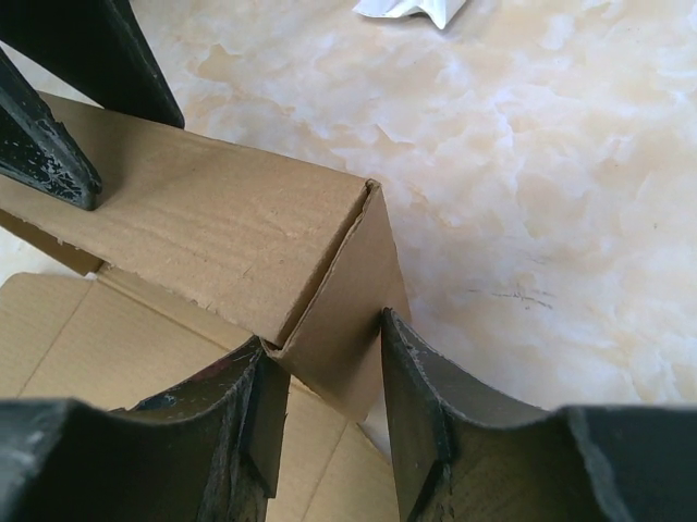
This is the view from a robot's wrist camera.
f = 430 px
Prompt: Nearer to camera: the paper box seen at x=207, y=218, or the spot at pixel x=532, y=189? Return JSON.
Response: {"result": "paper box seen at x=207, y=218"}

Prompt: When you look at this picture and think about how far things are from the camera, which would you say is nearer, the spot at pixel x=257, y=506 or the spot at pixel x=310, y=61? Return JSON.
Response: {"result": "spot at pixel x=257, y=506"}

Prompt: If I'm looking through this camera, how far away is the spot at pixel x=180, y=94? In cm, please. Return JSON.
Response: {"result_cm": 29.1}

Prompt: i need the depth for the spot at pixel x=190, y=342
In cm, please. Return JSON.
Response: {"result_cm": 21.3}

Prompt: Quick one: depth of the spot at pixel x=530, y=236? In cm, please. Return JSON.
Response: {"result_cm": 18.7}

Prompt: The spot at pixel x=619, y=212 — depth? In cm, please. Return JSON.
Response: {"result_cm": 18.0}

Prompt: Distance between the spot at pixel x=532, y=189 and the paper box seen at x=207, y=218 please
In cm, please. Return JSON.
Response: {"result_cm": 14.7}

Prompt: Estimate, in the real 3D scene, the distance from the spot at pixel x=619, y=212 to the spot at pixel x=530, y=236. In cm, please. Return JSON.
Response: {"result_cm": 3.7}

